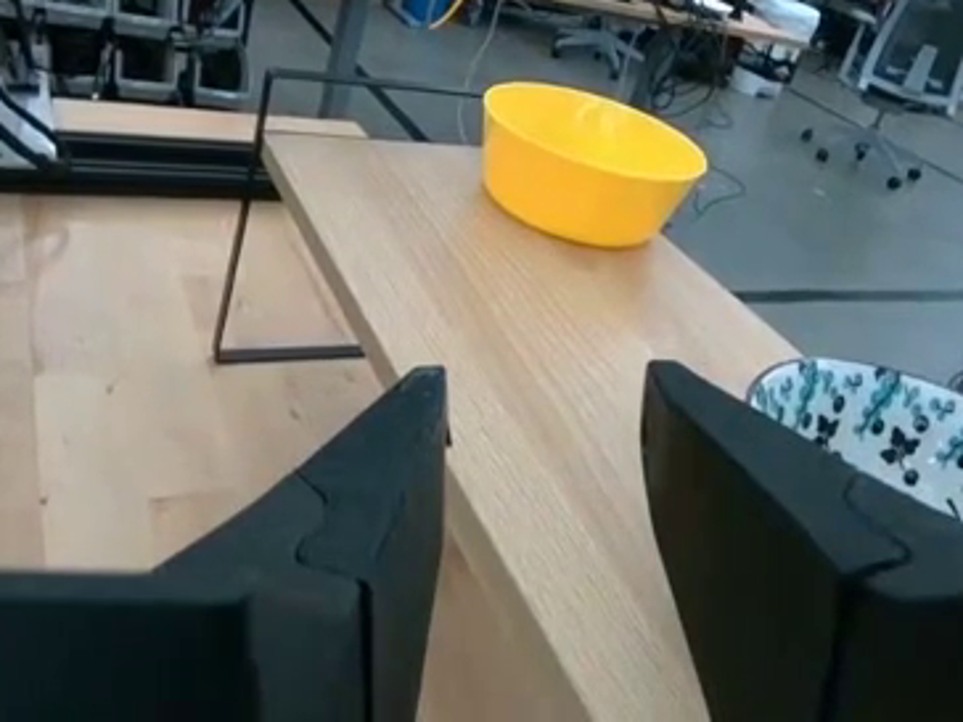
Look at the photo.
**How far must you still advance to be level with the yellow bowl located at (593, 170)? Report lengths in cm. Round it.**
28 cm.

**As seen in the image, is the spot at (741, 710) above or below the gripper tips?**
In the image, the spot at (741, 710) is below the gripper tips.

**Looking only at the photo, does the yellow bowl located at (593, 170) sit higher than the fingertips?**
Yes.

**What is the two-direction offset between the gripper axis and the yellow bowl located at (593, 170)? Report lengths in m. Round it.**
Move the gripper 0.05 m to the right and 0.05 m down.

